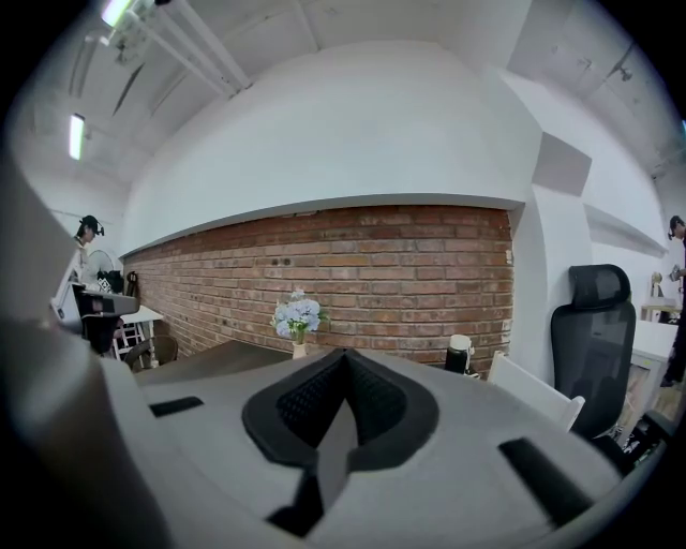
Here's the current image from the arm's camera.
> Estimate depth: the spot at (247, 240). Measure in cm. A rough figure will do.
About 82cm.
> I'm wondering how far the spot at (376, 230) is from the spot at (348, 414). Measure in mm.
About 657mm.
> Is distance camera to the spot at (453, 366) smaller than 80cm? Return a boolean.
True
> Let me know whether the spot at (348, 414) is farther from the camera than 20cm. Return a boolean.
True
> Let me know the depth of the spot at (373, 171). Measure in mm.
About 549mm.
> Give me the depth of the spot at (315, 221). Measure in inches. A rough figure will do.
About 29in.
